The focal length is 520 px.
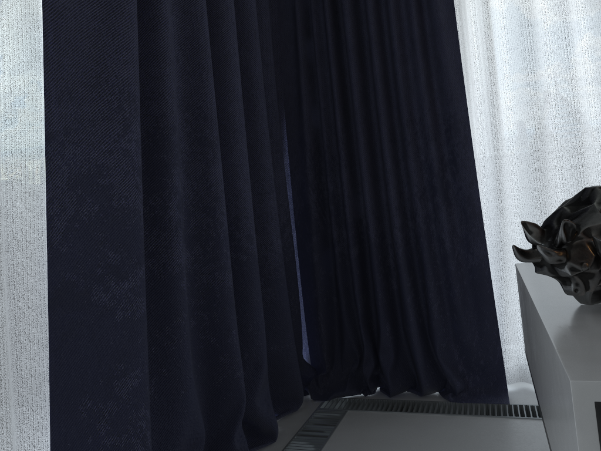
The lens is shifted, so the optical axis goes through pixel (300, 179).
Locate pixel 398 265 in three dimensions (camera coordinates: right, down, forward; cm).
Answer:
(34, 30, 180)

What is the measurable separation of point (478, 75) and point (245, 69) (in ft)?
2.82

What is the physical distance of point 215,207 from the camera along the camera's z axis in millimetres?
1334

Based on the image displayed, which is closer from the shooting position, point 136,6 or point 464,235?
point 136,6

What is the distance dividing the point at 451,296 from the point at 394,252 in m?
0.25

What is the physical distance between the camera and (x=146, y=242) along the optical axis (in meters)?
1.19

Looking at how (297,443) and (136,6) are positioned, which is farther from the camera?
(297,443)

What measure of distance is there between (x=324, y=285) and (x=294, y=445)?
59 cm

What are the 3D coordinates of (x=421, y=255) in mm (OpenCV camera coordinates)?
(422, 266, 1814)

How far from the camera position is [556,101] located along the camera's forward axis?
1.80 meters

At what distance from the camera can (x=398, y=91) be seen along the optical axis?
1860 millimetres

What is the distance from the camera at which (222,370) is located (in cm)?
133

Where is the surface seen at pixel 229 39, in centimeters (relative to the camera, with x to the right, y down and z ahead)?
(-21, -41, 151)

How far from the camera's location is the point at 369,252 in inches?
75.9

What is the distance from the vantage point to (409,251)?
186cm

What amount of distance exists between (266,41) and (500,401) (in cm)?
145

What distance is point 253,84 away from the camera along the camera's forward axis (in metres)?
1.69

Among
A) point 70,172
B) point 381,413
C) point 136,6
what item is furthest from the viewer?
point 381,413

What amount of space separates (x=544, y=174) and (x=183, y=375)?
1.32 m

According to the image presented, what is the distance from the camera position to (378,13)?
1.92m

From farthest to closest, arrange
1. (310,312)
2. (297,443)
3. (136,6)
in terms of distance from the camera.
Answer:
1. (310,312)
2. (297,443)
3. (136,6)

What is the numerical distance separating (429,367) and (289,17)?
55.1 inches

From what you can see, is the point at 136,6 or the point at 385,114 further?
the point at 385,114
